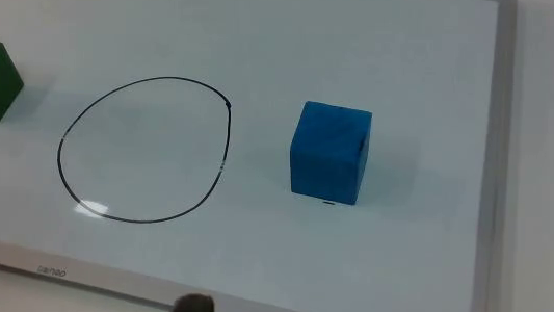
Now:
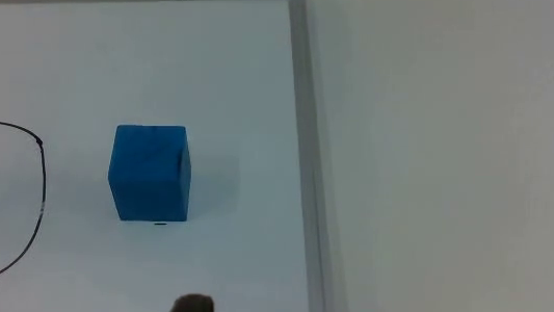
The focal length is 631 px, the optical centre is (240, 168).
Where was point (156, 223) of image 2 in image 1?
[325, 201]
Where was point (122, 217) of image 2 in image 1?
[292, 189]
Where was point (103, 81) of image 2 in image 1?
[295, 58]
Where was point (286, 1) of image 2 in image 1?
[496, 3]
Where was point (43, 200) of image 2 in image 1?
[223, 158]
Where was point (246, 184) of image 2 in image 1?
[422, 182]
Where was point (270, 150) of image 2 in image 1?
[453, 152]
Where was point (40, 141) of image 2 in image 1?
[228, 104]
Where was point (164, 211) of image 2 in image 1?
[336, 191]
